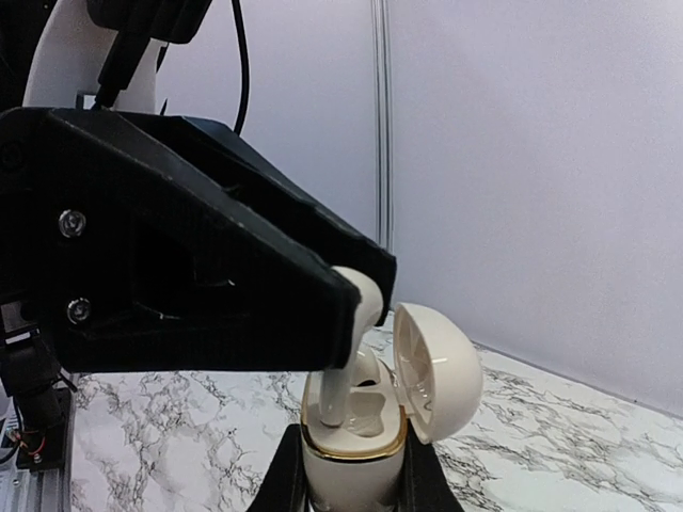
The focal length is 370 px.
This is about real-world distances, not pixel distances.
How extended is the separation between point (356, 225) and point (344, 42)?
46.9 cm

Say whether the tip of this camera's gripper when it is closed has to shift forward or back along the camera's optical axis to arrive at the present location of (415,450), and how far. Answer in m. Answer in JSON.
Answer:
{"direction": "back", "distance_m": 0.018}

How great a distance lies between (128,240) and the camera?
74mm

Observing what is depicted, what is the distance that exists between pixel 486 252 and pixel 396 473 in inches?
27.07

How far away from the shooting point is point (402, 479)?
0.233 ft

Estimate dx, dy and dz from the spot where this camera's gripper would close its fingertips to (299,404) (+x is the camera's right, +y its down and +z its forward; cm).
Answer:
(-4.9, 16.7, 40.7)

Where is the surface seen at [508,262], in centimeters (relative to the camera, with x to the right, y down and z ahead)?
(33.5, 1.7, 64.4)

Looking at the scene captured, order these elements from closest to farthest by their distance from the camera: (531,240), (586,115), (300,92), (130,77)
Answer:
(130,77) < (586,115) < (531,240) < (300,92)

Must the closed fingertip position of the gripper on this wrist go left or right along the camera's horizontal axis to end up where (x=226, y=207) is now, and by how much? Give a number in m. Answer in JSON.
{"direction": "left", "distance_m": 0.019}

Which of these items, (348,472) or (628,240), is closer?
(348,472)

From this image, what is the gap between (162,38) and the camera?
8.3 centimetres

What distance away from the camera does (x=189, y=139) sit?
3.78 inches

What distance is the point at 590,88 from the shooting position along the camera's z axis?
0.456 meters

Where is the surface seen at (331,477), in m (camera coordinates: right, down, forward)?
(0.000, 0.046, 0.065)

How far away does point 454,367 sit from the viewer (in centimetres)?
6.8

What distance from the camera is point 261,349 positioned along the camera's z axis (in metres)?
0.062

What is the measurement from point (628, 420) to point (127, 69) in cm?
63.0

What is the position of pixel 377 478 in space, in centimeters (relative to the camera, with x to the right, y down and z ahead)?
(0.9, 4.6, 6.5)

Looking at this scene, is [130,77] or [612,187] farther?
[612,187]

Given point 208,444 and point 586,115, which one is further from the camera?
point 586,115

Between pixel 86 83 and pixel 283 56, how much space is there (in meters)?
0.752

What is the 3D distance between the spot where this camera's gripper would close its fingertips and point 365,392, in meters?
0.023

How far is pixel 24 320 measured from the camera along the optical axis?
77 mm

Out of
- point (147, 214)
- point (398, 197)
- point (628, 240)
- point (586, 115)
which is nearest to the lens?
point (147, 214)

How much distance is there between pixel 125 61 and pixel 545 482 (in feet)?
1.578

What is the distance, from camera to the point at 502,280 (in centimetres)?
65.9
